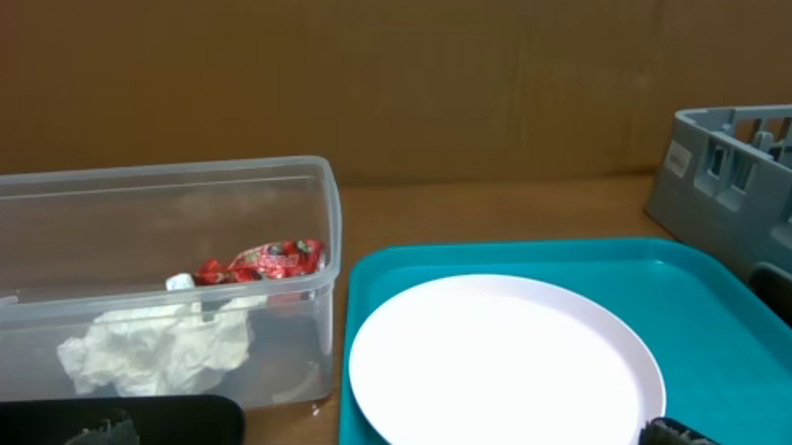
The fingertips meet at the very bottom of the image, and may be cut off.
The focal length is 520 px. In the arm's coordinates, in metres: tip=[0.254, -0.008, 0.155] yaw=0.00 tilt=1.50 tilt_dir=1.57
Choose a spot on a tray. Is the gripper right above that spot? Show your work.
Tray: at (759, 394)
Going straight down, the gripper lands: below the picture
Gap right in the picture: about 0.230 m
Gap up in the picture: about 0.171 m
Picture right, in the arm's axes = (cos(yaw), sin(yaw)) = (cos(0.00), sin(0.00)) = (1.000, 0.000)
Picture up, in the arm's axes = (-sin(yaw), cos(yaw)) = (0.000, 1.000)
Move = gap right * picture right + gap up * picture up = 0.230 * (1.000, 0.000) + 0.171 * (0.000, 1.000) = (0.230, 0.171) m
Target = tip + move = (0.254, -0.008) + (0.230, 0.171) = (0.484, 0.163) m
Distance to move = sqrt(0.230^2 + 0.171^2) = 0.287 m
Lined up (within 0.02 m)? 0.287 >= 0.02, so no
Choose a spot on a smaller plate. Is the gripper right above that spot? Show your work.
Smaller plate: at (508, 383)
Going straight down, the gripper lands: below the picture
Gap right in the picture: about 0.074 m
Gap up in the picture: about 0.180 m
Picture right, in the arm's axes = (cos(yaw), sin(yaw)) = (cos(0.00), sin(0.00)) = (1.000, 0.000)
Picture up, in the arm's axes = (-sin(yaw), cos(yaw)) = (0.000, 1.000)
Move = gap right * picture right + gap up * picture up = 0.074 * (1.000, 0.000) + 0.180 * (0.000, 1.000) = (0.074, 0.180) m
Target = tip + move = (0.254, -0.008) + (0.074, 0.180) = (0.328, 0.172) m
Distance to move = sqrt(0.074^2 + 0.180^2) = 0.195 m
Lined up (within 0.02 m)? 0.195 >= 0.02, so no
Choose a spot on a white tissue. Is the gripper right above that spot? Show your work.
White tissue: at (151, 351)
Going straight down, the gripper lands: below the picture
Gap right in the picture: about -0.128 m
Gap up in the picture: about 0.150 m
Picture right, in the arm's axes = (cos(yaw), sin(yaw)) = (cos(0.00), sin(0.00)) = (1.000, 0.000)
Picture up, in the arm's axes = (-sin(yaw), cos(yaw)) = (0.000, 1.000)
Move = gap right * picture right + gap up * picture up = -0.128 * (1.000, 0.000) + 0.150 * (0.000, 1.000) = (-0.128, 0.150) m
Target = tip + move = (0.254, -0.008) + (-0.128, 0.150) = (0.126, 0.142) m
Distance to move = sqrt((-0.128)^2 + 0.150^2) = 0.197 m
Lined up (within 0.02 m)? 0.197 >= 0.02, so no
